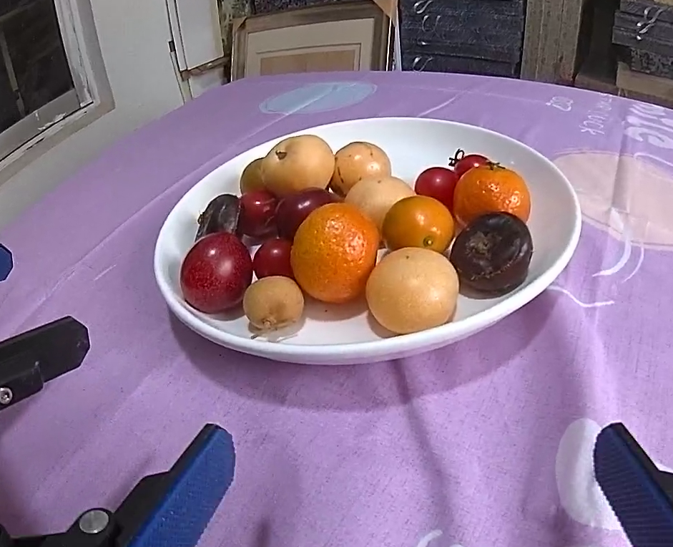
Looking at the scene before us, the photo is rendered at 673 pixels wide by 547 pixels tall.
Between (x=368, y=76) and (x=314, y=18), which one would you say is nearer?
(x=368, y=76)

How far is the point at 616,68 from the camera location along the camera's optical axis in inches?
39.28

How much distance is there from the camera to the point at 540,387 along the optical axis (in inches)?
6.94

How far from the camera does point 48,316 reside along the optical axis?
0.957ft

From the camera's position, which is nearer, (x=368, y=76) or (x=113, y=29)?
(x=368, y=76)

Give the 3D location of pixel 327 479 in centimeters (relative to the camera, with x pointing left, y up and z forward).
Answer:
(0.6, -8.2, 16.3)

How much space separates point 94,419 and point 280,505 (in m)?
0.12

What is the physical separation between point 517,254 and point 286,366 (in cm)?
12.2

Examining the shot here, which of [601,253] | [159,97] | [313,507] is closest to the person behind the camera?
[313,507]

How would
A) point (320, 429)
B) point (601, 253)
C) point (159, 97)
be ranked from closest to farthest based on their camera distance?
1. point (320, 429)
2. point (601, 253)
3. point (159, 97)

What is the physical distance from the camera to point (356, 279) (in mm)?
206

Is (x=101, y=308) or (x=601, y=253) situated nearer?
(x=601, y=253)

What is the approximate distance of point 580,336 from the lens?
18.5cm

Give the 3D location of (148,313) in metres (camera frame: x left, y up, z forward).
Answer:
(0.124, -0.024, 0.269)

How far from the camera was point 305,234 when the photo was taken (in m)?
0.21

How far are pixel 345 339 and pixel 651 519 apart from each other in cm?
16.0

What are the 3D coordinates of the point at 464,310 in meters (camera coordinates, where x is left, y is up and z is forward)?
(-0.062, -0.018, 0.207)

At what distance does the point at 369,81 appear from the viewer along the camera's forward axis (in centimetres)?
61.7

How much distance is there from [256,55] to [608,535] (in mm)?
1666

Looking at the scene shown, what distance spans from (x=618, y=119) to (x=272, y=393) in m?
0.49

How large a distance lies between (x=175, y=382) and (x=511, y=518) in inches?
6.88

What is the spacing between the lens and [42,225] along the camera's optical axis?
1.442ft

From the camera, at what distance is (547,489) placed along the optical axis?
138mm
